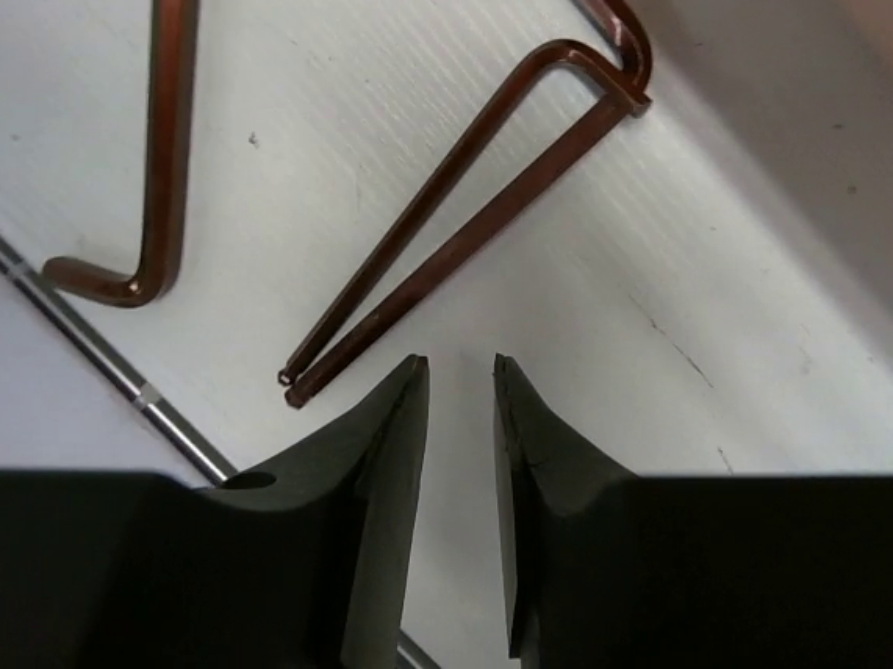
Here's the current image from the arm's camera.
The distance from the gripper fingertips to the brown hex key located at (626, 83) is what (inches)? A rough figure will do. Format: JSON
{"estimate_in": 3}
